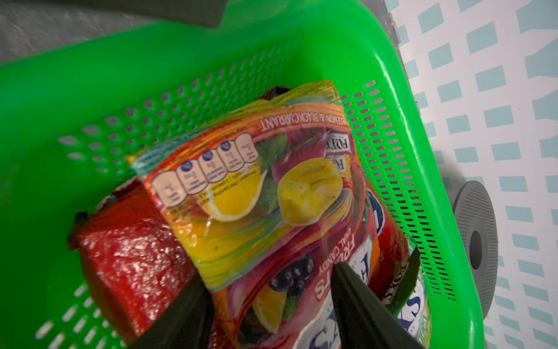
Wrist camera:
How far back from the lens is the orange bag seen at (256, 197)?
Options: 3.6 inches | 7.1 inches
3.6 inches
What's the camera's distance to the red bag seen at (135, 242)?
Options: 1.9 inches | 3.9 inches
3.9 inches
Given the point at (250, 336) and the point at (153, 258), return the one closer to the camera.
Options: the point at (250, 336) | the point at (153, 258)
the point at (250, 336)
